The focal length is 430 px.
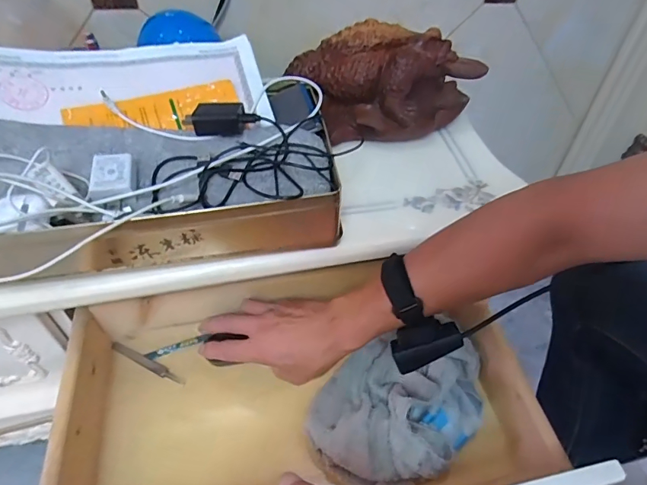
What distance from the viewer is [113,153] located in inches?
17.18

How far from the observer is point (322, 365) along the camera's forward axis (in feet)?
1.430

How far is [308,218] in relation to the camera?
0.407 metres

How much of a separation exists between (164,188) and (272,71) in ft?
1.330

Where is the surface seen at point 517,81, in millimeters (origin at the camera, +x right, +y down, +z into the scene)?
(414, -341, 903)

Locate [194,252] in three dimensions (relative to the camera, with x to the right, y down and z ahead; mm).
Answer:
(-120, 10, 411)

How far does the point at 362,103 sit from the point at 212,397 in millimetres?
411

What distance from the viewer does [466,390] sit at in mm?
501

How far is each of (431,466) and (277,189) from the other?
31.7 cm

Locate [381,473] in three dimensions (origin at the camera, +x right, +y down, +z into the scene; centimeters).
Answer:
(6.0, 23.6, 43.1)

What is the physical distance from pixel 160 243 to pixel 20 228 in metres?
0.105

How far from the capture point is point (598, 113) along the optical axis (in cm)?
99.0

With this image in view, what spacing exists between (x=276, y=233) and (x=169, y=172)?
0.126 metres

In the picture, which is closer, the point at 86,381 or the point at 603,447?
the point at 86,381

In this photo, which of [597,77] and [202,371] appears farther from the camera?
[597,77]

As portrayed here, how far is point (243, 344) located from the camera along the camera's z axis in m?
0.468

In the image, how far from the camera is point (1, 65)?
0.457 metres

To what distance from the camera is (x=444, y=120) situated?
23.15 inches

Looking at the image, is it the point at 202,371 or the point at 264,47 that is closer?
the point at 202,371

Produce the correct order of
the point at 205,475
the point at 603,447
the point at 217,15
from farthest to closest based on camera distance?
the point at 217,15, the point at 603,447, the point at 205,475

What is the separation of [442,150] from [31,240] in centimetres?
47.4

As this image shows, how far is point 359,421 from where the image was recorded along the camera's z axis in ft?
1.471

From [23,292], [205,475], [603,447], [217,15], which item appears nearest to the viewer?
[23,292]
